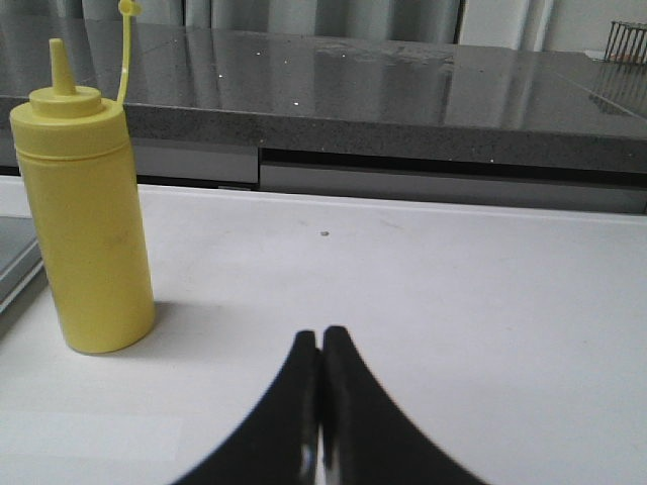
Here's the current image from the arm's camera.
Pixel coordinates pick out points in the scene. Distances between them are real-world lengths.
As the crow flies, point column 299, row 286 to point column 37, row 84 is 412mm.
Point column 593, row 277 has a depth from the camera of 465mm.
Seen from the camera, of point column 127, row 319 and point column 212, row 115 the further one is point column 212, row 115.
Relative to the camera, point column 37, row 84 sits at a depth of 586mm.
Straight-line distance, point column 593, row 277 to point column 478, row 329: 154mm.
